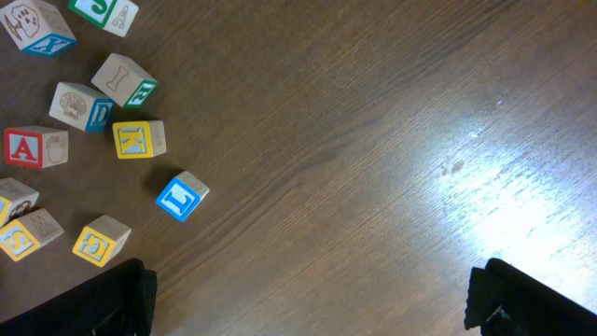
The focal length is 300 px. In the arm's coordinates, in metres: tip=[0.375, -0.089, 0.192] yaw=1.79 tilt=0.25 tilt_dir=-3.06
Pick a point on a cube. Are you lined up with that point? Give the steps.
Cube: pixel (34, 147)
Spot straight below the gripper: (289, 165)
Gap right in the image ~ -0.216 m
Gap up in the image ~ 0.022 m
Image right, in the arm's axes = (cos(yaw), sin(yaw)) = (cos(1.79), sin(1.79)) = (-0.217, 0.976)
Image up, in the arm's axes = (-sin(yaw), cos(yaw)) = (-0.976, -0.217)
Move = gap right * image right + gap up * image up = -0.216 * (-0.217, 0.976) + 0.022 * (-0.976, -0.217) = (0.025, -0.216) m
Goal = tip + move = (0.375, -0.089) + (0.025, -0.216) = (0.400, -0.305) m
Distance to move = sqrt(0.025**2 + (-0.216)**2) = 0.217 m
Lined up (within 0.02 m)? 0.217 >= 0.02, so no
